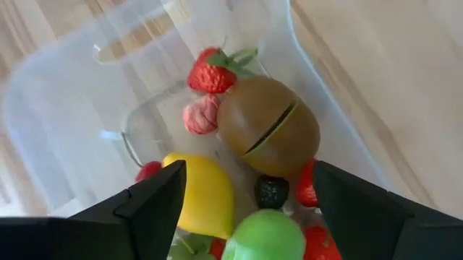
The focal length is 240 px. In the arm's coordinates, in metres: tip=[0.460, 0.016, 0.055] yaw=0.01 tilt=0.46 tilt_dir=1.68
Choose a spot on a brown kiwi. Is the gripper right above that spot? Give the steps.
Brown kiwi: pixel (269, 126)
Where the gripper would land: (253, 170)
Offset right in the image ~ 0.008 m
Offset up in the image ~ 0.024 m
Image right, in the arm's axes = (cos(yaw), sin(yaw)) = (cos(0.01), sin(0.01)) = (1.000, 0.010)
Image up, in the arm's axes = (-sin(yaw), cos(yaw)) = (-0.010, 1.000)
Move = offset right * image right + offset up * image up = 0.008 * (1.000, 0.010) + 0.024 * (-0.010, 1.000) = (0.008, 0.024) m
New position = tip + move = (0.460, 0.016) + (0.008, 0.024) = (0.468, 0.040) m
Distance to move = sqrt(0.008**2 + 0.024**2) = 0.025 m
Lined up (within 0.02 m)? 0.025 >= 0.02, so no
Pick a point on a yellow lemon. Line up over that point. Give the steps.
Yellow lemon: pixel (206, 194)
Where the gripper would land: (253, 170)
Offset right in the image ~ -0.027 m
Offset up in the image ~ -0.014 m
Image right, in the arm's axes = (cos(yaw), sin(yaw)) = (cos(0.01), sin(0.01)) = (1.000, 0.010)
Image up, in the arm's axes = (-sin(yaw), cos(yaw)) = (-0.010, 1.000)
Move = offset right * image right + offset up * image up = -0.027 * (1.000, 0.010) + (-0.014) * (-0.010, 1.000) = (-0.027, -0.014) m
New position = tip + move = (0.460, 0.016) + (-0.027, -0.014) = (0.433, 0.002) m
Distance to move = sqrt((-0.027)**2 + (-0.014)**2) = 0.030 m
Lined up already (within 0.02 m)? 0.030 >= 0.02, so no
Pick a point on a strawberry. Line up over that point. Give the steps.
Strawberry: pixel (211, 72)
Where the gripper would land: (253, 170)
Offset right in the image ~ -0.025 m
Offset up in the image ~ 0.060 m
Image right, in the arm's axes = (cos(yaw), sin(yaw)) = (cos(0.01), sin(0.01)) = (1.000, 0.010)
Image up, in the arm's axes = (-sin(yaw), cos(yaw)) = (-0.010, 1.000)
Move = offset right * image right + offset up * image up = -0.025 * (1.000, 0.010) + 0.060 * (-0.010, 1.000) = (-0.026, 0.060) m
New position = tip + move = (0.460, 0.016) + (-0.026, 0.060) = (0.434, 0.076) m
Distance to move = sqrt((-0.026)**2 + 0.060**2) = 0.065 m
Lined up already (within 0.02 m)? 0.065 >= 0.02, so no
